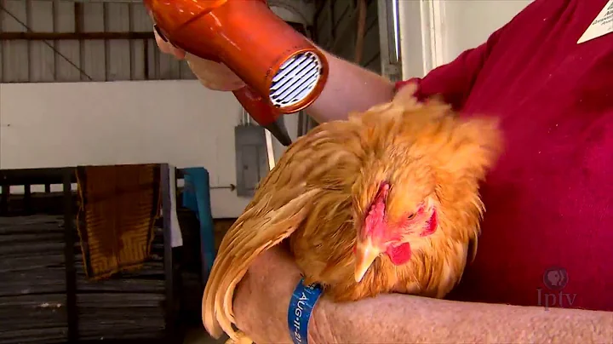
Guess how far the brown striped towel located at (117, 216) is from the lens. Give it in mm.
I'd say 3119 millimeters.
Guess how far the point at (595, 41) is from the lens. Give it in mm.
I'd say 940 millimeters.
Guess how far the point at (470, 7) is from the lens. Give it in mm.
I'd say 1834 millimeters.
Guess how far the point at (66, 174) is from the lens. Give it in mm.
I'd say 3119 millimeters.
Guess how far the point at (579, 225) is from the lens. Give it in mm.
I'd say 872 millimeters.
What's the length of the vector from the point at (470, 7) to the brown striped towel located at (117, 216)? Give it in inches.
Around 73.8 inches, point to point.
